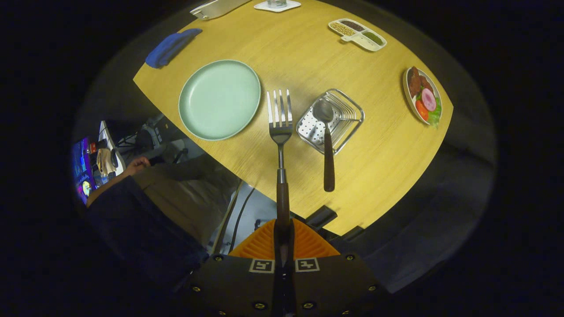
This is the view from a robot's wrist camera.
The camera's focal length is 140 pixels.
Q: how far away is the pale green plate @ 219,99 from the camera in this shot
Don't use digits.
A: Eleven inches
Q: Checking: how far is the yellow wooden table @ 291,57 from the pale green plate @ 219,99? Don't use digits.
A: Eight inches
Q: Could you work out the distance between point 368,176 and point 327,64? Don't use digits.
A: Thirteen inches
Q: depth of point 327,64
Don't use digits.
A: Nine inches
